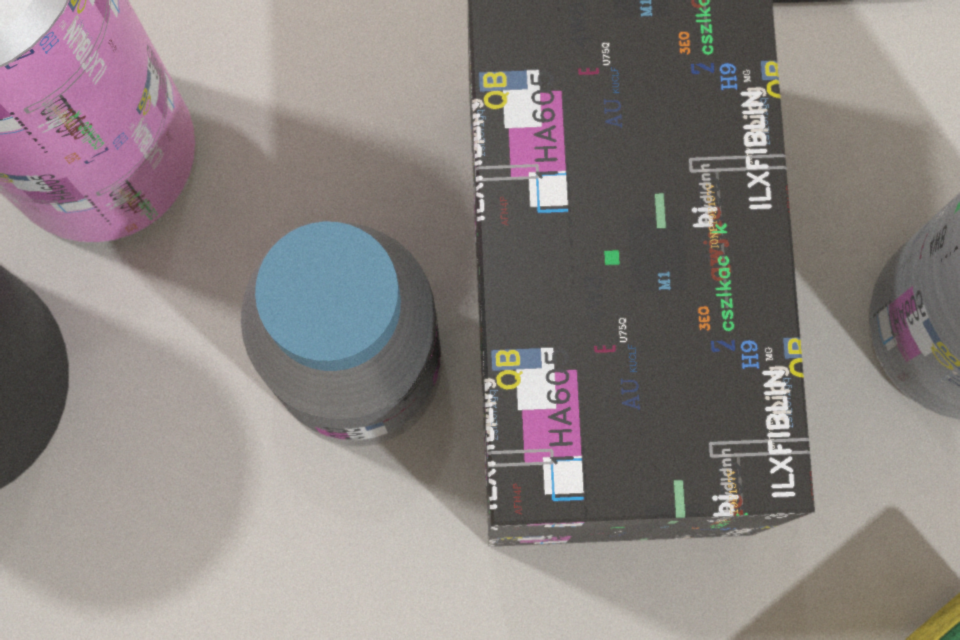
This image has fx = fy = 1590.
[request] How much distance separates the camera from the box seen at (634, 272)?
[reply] 34.4 cm
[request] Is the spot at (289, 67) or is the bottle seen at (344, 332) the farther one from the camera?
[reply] The spot at (289, 67)
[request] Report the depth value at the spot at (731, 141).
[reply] 35.0 cm
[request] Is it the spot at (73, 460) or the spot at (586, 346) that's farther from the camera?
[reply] The spot at (73, 460)
